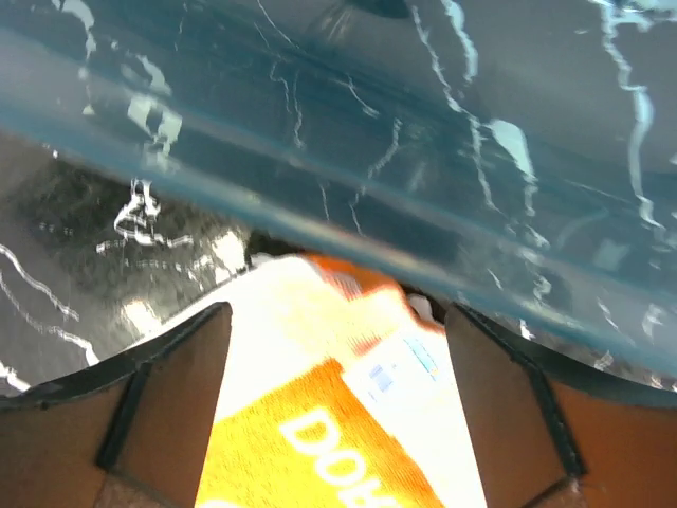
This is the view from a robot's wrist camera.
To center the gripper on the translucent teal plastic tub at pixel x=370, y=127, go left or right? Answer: right
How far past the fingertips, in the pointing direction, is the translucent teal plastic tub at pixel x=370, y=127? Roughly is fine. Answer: 5cm
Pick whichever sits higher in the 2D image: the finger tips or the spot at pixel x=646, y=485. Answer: the finger tips
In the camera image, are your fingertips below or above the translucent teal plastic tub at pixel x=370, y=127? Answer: below
